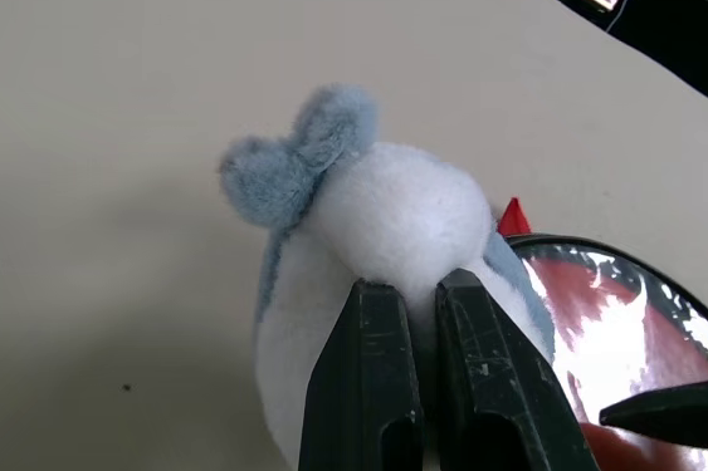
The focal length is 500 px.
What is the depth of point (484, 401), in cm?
6.2
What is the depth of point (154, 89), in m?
0.205
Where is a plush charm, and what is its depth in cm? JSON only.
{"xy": [352, 206], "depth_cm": 9.3}
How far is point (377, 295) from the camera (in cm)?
8.1
